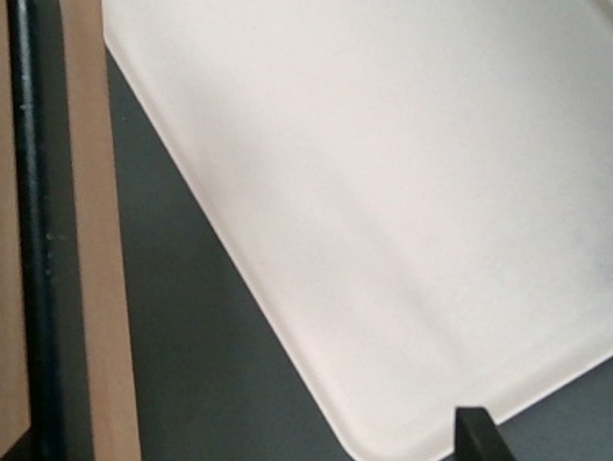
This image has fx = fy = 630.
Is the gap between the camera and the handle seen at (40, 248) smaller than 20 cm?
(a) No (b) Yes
b
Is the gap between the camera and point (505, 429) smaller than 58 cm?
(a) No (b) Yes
b
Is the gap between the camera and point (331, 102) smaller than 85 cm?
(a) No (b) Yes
b
